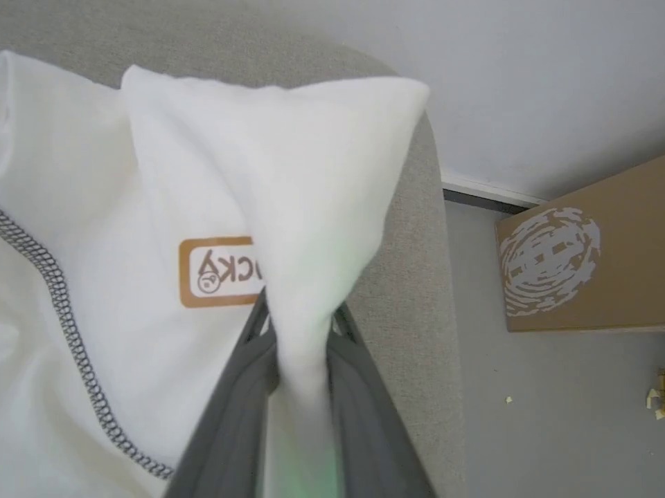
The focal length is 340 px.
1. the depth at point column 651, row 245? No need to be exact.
That's 0.54 m.
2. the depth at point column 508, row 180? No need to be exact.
That's 0.71 m.
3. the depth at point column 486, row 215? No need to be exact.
That's 0.80 m.
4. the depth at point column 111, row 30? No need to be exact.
That's 0.21 m.
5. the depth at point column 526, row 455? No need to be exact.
That's 0.68 m.
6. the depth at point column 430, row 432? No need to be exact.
That's 0.23 m.
